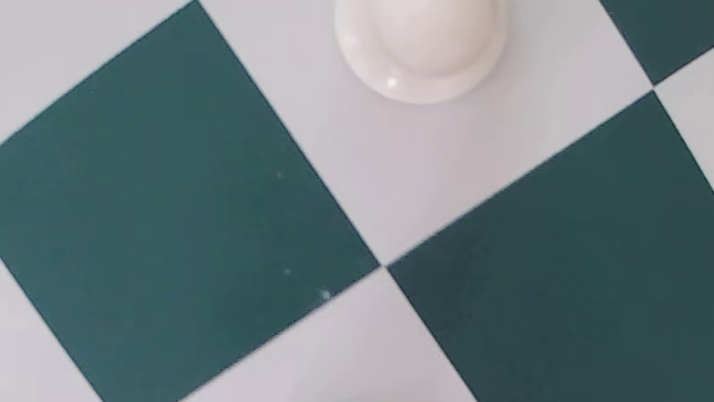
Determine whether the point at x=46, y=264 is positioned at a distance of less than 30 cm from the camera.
yes
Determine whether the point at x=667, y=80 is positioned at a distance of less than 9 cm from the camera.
no
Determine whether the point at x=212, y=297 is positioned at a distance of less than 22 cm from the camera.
yes
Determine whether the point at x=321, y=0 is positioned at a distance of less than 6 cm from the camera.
no
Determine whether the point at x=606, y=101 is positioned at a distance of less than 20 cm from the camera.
yes
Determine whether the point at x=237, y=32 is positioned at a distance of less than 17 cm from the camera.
yes
